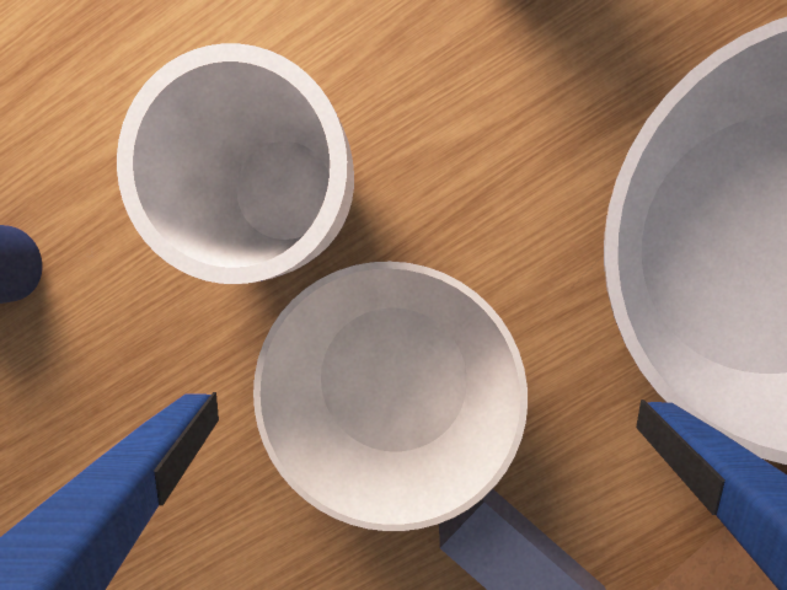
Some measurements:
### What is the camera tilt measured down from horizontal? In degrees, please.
84

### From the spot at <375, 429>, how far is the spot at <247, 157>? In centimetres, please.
11

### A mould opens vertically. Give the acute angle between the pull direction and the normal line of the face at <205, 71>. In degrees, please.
88

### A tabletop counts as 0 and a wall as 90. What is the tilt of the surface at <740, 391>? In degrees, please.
49

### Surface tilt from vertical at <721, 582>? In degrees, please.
0

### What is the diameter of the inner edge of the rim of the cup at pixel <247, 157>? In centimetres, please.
6

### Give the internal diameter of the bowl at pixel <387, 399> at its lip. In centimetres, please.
9

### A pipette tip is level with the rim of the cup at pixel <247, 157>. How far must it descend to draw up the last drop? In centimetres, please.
5

